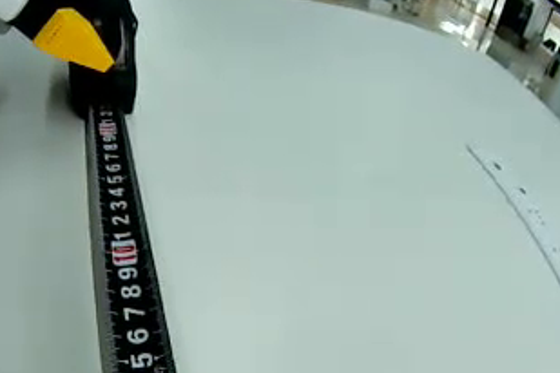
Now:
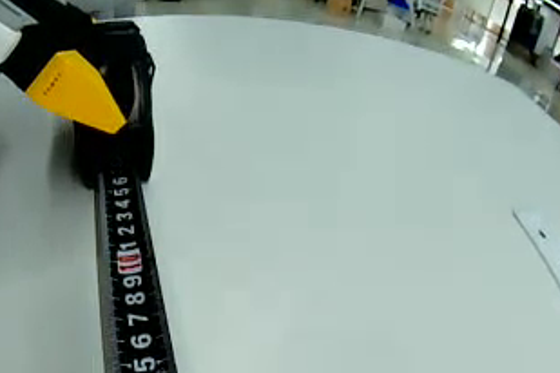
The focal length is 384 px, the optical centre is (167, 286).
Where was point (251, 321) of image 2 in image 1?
[218, 207]
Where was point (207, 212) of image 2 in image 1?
[182, 133]
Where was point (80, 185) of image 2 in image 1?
[74, 118]
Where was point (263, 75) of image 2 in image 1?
[236, 36]
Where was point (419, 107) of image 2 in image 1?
[383, 65]
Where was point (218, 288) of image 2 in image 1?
[191, 185]
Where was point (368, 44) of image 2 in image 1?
[341, 15]
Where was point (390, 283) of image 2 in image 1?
[343, 188]
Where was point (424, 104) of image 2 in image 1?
[389, 63]
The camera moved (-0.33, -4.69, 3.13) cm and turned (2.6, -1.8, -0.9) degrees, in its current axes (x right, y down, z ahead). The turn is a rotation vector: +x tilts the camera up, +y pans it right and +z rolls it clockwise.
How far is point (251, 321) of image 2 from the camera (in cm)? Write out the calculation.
In image 1: (218, 207)
Lens distortion: small
Without the rotation = (218, 207) rotated by (-2.6, 1.8, 0.9) degrees = (231, 226)
Shift in y = 226 - 321 = -95 px
Pixels from centre = 226 - 286 = -60 px
Depth = (focal length × move down - pixels from centre × move ahead) / shift = (384 × (-4.69) - (-60) × 3.13) / (-95) = (-1800.96 - (-187.8)) / (-95) = -1613.16 / (-95) = 17.0 cm
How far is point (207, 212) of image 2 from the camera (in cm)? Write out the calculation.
In image 1: (182, 133)
Lens distortion: too large to triangulate
Depth ≈ 20.3 cm
